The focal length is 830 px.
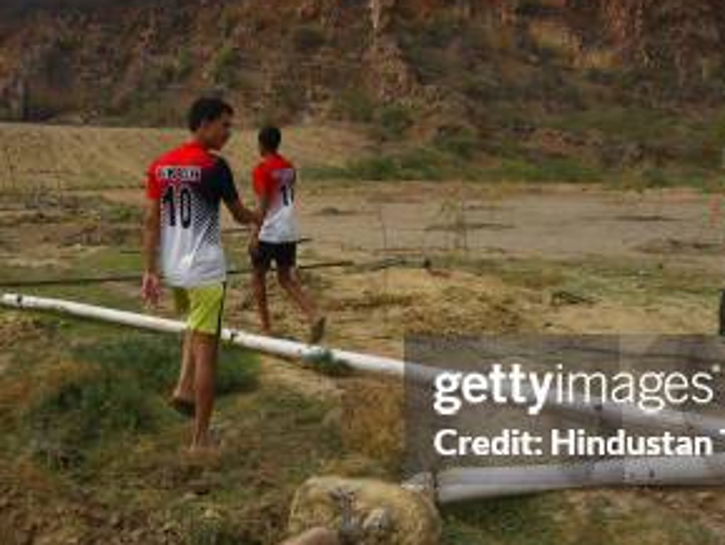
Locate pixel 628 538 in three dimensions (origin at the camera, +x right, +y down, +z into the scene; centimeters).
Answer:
(103, 104, 347)

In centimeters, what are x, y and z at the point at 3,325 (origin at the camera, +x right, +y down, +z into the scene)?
(-290, 43, 646)

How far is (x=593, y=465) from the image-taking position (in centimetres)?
387

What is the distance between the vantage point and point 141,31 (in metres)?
42.8

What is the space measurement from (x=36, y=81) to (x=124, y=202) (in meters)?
24.8

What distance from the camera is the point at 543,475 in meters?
3.80

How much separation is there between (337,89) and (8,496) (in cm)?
3560

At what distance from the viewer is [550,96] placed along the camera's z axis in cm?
3855

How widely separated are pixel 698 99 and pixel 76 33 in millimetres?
31358

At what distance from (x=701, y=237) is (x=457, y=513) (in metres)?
12.0

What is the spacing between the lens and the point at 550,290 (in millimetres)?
8716

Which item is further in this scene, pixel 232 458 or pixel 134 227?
pixel 134 227

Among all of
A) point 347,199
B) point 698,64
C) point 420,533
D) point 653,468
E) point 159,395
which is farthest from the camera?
point 698,64

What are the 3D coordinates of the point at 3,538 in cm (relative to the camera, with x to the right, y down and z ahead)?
(-136, 101, 306)

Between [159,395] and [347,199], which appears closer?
[159,395]

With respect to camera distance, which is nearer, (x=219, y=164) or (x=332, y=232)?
(x=219, y=164)

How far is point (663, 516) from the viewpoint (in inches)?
143

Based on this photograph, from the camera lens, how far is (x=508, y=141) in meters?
34.6

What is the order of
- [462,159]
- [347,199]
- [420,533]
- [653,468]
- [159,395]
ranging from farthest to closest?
[462,159]
[347,199]
[159,395]
[653,468]
[420,533]

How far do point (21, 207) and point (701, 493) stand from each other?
53.8 ft

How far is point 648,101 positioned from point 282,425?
38505 millimetres

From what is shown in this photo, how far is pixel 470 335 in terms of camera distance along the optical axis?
6.67 metres

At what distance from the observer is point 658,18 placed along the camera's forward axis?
141ft
